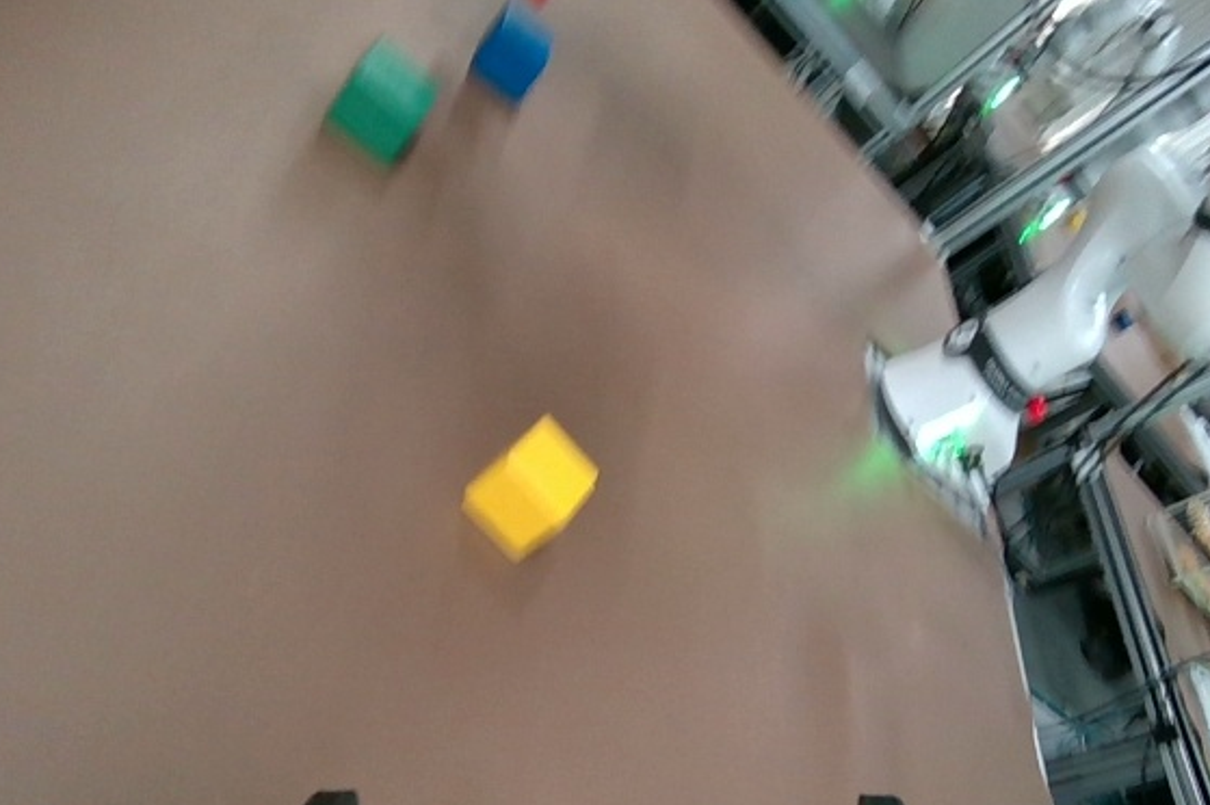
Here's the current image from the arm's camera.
After applying np.flipud to the image, which would appear higher, the yellow cube at pixel 524,498 or the block at pixel 386,98?
Answer: the yellow cube
If the image were displayed upside down on a monitor, which of the yellow cube at pixel 524,498 or the block at pixel 386,98 would a viewer see further up the screen?
Answer: the yellow cube
If the photo were rotated a quarter turn clockwise, would the block at pixel 386,98 end up nearer the bottom or top?
Answer: top
